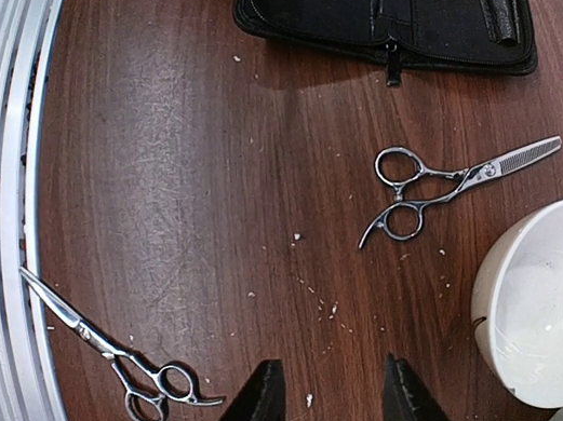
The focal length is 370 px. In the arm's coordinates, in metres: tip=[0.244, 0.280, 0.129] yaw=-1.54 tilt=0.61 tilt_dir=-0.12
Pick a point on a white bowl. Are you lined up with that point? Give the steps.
White bowl: pixel (561, 296)
Where the gripper would land if lowered straight down: (314, 310)
Gap right in the image ≈ 0.165 m
Gap up in the image ≈ -0.005 m (measured parallel to the ground, though from here the point appears above the landing spot)
Image right, in the arm's axes = (cos(yaw), sin(yaw)) = (cos(-1.54), sin(-1.54)) = (0.031, -1.000)
Image up, in the arm's axes = (-sin(yaw), cos(yaw)) = (1.000, 0.031)
Move = gap right * image right + gap up * image up = 0.165 * (0.031, -1.000) + (-0.005) * (1.000, 0.031) = (0.000, -0.165) m
New position = tip + move = (0.244, 0.280) + (0.000, -0.165) = (0.244, 0.115) m
Distance to move = sqrt(0.000^2 + (-0.165)^2) = 0.165 m
Lined up (within 0.02 m)? 0.165 >= 0.02, so no
